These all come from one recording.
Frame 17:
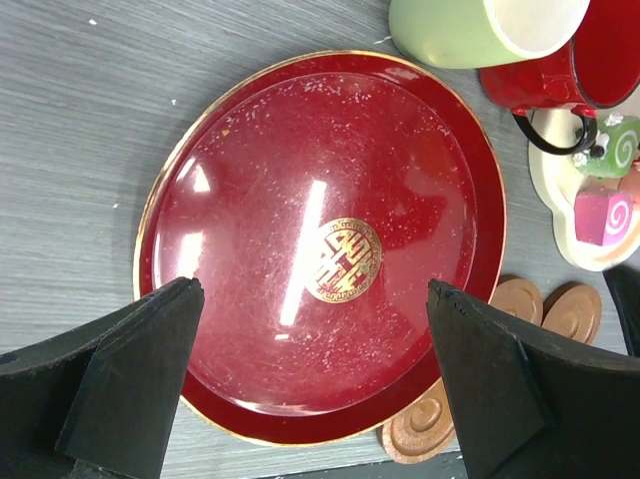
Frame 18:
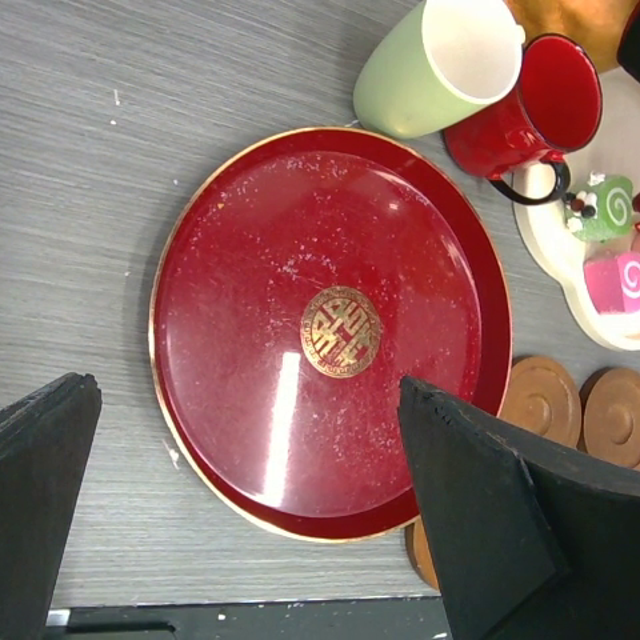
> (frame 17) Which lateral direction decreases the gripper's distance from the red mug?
right
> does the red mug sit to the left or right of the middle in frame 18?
right
